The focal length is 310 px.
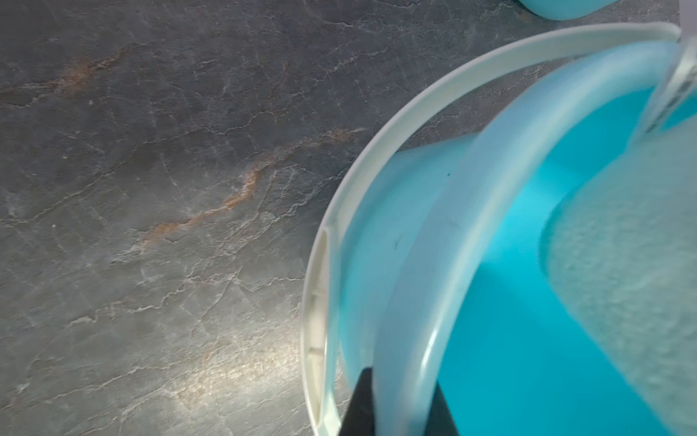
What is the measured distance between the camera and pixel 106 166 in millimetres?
218

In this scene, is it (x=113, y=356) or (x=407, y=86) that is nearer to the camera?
(x=113, y=356)

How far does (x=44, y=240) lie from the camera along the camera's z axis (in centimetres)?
21.3

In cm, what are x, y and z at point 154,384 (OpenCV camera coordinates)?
(-12.9, 10.5, 23.3)

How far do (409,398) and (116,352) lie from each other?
23.4 cm

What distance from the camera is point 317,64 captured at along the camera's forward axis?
248mm

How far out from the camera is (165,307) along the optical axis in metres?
0.23

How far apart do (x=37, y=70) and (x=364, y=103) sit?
0.669 ft

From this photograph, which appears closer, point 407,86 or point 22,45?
point 22,45

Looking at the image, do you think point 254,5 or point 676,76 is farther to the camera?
point 254,5

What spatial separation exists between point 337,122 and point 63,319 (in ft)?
0.70

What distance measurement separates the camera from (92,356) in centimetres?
22.3

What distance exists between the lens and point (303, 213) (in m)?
0.25

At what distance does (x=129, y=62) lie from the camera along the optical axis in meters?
0.22

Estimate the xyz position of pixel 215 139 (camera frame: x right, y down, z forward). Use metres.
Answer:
(-0.092, -0.052, 0.233)

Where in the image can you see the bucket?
(494, 319)

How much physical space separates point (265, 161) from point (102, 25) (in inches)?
4.76

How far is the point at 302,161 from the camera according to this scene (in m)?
0.25
